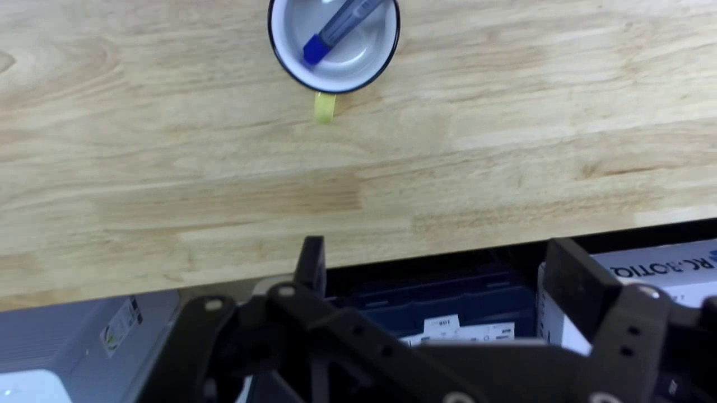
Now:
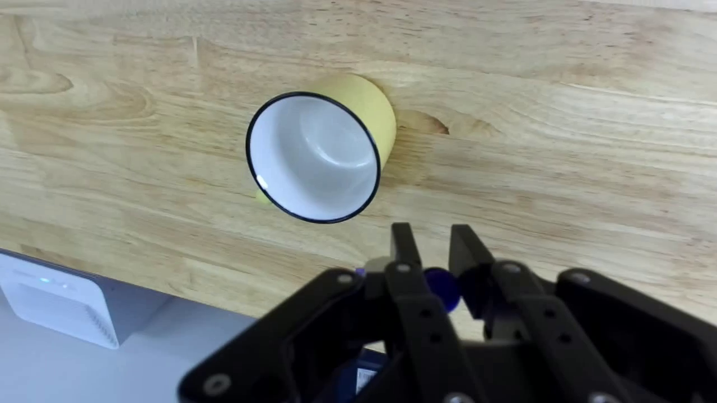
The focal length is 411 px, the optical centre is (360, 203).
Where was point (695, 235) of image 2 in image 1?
[627, 21]
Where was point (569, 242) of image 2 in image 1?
[538, 64]
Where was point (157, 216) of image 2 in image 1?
[139, 191]
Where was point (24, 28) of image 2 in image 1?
out of view
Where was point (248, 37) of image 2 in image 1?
out of view
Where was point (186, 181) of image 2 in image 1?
[166, 134]
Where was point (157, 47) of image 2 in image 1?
out of view
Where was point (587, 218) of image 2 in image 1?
[545, 34]
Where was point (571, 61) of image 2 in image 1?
out of view
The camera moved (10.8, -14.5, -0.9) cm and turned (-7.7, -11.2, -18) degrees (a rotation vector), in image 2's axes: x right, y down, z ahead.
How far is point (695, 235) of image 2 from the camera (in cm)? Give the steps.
Same point in image 1: (627, 21)
Lens distortion: small
Without the rotation = (627, 21) rotated by (7.7, 11.2, 18) degrees = (852, 42)
Shift in y = 42 - 235 = -193 px
Pixels from centre = 42 - 203 = -161 px
Depth = (focal length × move down - pixels from centre × move ahead) / shift = (411 × (-14.5) - (-161) × (-0.9)) / (-193) = (-5959.5 - 144.9) / (-193) = -6104.4 / (-193) = 31.6 cm
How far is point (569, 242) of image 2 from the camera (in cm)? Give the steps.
Same point in image 1: (538, 64)
Lens distortion: small
Without the rotation = (538, 64) rotated by (7.7, 11.2, 18) degrees = (708, 66)
Shift in y = 66 - 242 = -176 px
Pixels from centre = 66 - 203 = -137 px
Depth = (focal length × move down - pixels from centre × move ahead) / shift = (411 × (-14.5) - (-137) × (-0.9)) / (-176) = (-5959.5 - 123.3) / (-176) = -6082.8 / (-176) = 34.6 cm
